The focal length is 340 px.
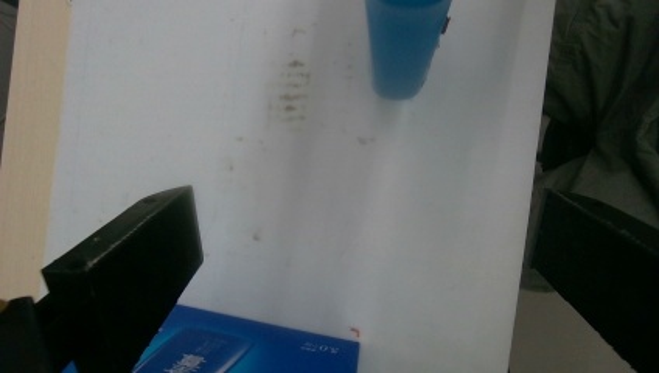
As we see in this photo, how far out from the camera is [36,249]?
14.90 inches

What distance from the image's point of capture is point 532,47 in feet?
1.02

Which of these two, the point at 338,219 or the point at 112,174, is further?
the point at 112,174

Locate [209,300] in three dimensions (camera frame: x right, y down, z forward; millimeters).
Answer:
(-126, 119, 350)

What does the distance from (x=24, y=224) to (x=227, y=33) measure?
31.7cm

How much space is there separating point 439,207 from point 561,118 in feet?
1.00

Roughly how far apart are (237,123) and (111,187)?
0.521 feet

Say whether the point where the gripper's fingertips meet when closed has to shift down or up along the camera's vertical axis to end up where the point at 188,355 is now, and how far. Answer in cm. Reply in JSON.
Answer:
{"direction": "down", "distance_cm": 12.4}

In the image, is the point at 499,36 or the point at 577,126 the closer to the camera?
the point at 499,36

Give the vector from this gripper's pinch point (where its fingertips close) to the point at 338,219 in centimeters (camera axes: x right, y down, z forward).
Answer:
(-0.2, 2.5, 22.0)

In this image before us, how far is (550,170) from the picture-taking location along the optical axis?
49.0 cm

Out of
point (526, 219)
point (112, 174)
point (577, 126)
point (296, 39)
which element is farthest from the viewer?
point (577, 126)

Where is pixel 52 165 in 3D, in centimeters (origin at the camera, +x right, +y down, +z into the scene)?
(-31.4, -2.4, 37.7)

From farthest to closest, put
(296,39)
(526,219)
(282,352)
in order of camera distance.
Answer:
(296,39), (526,219), (282,352)

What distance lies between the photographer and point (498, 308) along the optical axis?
12.36 inches

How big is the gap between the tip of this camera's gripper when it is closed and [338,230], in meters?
0.22

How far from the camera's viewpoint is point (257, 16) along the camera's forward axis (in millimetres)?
346

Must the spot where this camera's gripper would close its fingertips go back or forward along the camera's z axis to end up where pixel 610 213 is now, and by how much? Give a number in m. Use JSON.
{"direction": "back", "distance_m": 0.042}

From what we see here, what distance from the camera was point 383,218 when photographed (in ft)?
1.08

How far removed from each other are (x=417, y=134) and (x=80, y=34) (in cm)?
38.4

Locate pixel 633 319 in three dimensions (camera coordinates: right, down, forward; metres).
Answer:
(0.058, 0.025, 0.064)

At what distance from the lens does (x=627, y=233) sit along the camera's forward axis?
0.07 meters

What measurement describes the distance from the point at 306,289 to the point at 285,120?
17.2 centimetres

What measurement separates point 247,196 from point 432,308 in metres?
0.21

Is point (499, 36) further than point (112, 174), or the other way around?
point (112, 174)

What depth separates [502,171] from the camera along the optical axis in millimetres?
314

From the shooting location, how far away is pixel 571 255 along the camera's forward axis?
7.8 cm
